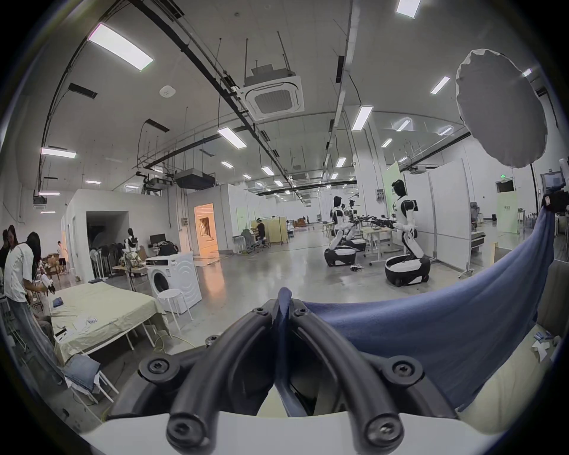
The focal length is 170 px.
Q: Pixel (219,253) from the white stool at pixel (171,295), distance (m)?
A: 5.93 meters
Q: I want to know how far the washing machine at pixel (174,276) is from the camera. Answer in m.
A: 1.95 meters
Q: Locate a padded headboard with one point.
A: I can't spot any padded headboard.
